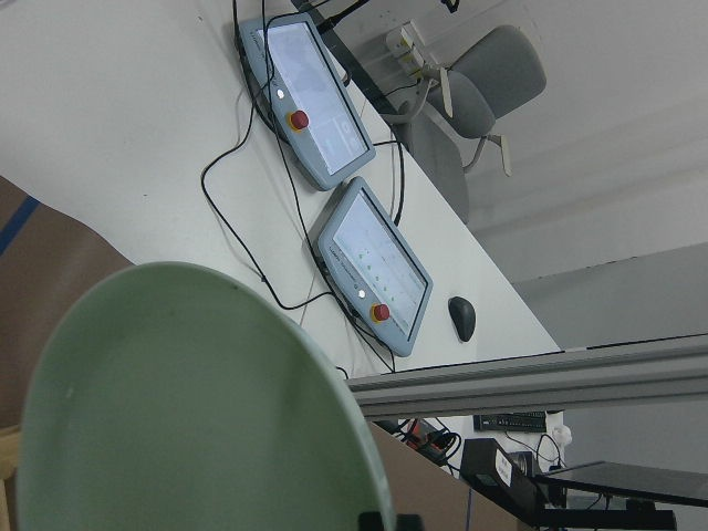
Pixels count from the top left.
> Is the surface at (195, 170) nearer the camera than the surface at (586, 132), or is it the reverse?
The surface at (195, 170)
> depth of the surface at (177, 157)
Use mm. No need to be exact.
686 millimeters
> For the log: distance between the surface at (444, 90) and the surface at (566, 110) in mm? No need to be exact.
924 millimeters
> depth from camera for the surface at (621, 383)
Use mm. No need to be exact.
438 millimeters
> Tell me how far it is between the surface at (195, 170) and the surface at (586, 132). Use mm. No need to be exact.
2291 millimeters
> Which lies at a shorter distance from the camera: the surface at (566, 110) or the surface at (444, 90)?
The surface at (444, 90)
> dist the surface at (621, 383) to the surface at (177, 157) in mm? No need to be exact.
580 millimeters
